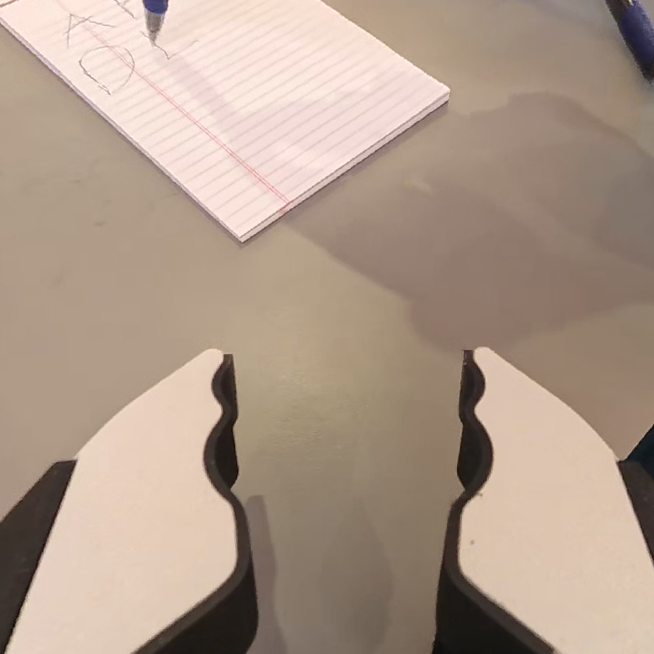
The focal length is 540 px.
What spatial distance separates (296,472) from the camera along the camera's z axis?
7.02 inches

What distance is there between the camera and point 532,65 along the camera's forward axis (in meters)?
0.285

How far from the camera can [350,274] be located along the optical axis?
22.0 centimetres

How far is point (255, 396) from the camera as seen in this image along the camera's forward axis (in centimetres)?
19.3

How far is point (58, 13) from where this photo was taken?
11.71 inches

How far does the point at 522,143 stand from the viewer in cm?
25.8

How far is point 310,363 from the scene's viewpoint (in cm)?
20.0

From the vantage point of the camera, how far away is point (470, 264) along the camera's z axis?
22.2cm
